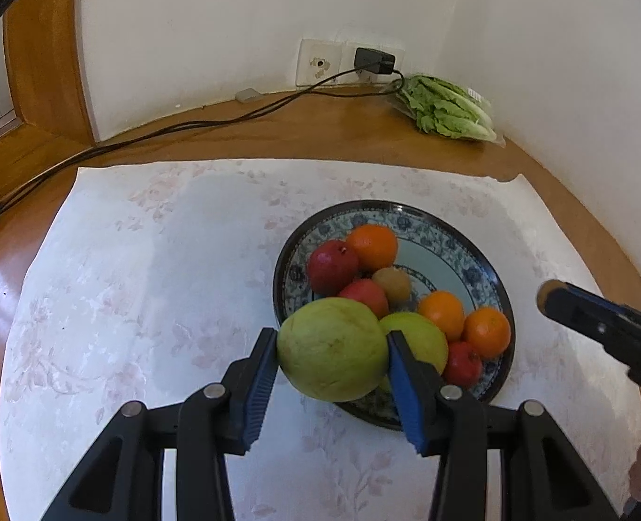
> I want to know how far point <300, 84> is from the camera. Give it in metres. Answer in JSON.
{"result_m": 0.435}
> Along the viewing direction, how far away is point <216, 116> in metres? Answer in JSON.
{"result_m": 0.346}
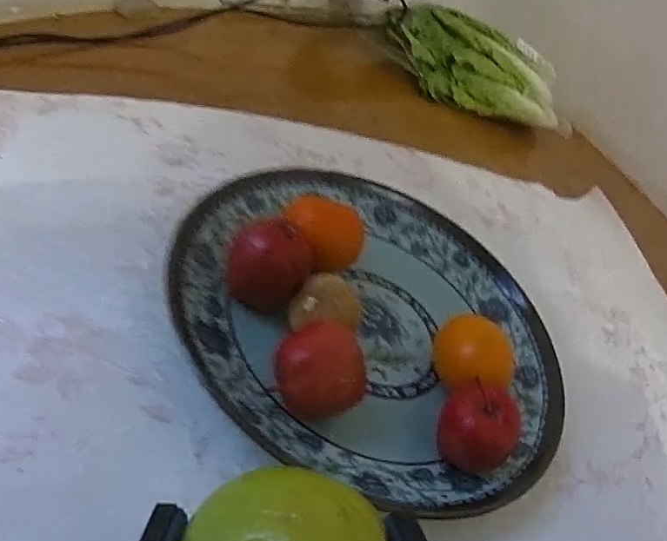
> I want to know how far point <598, 310> is from the camera. Give it in metres. Answer in JSON.
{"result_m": 0.325}
> Along the viewing direction, how far away is point <487, 374> in metres? Answer in JSON.
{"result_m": 0.197}
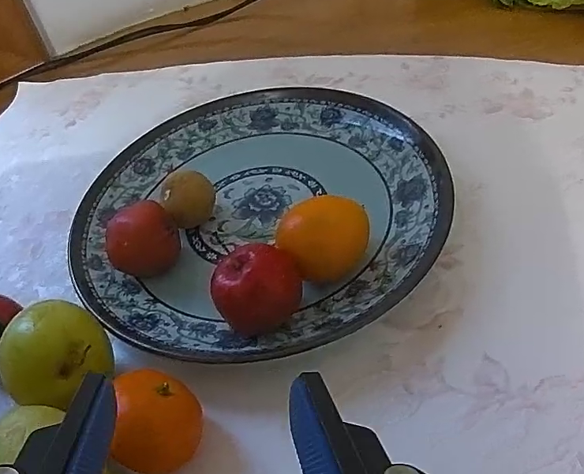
> I want to know how far point <13, 49> is from the camera. Give it in metres. Answer in JSON.
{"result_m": 0.459}
> Along the viewing direction, how far away is point <132, 5> in metres? Answer in JSON.
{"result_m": 0.491}
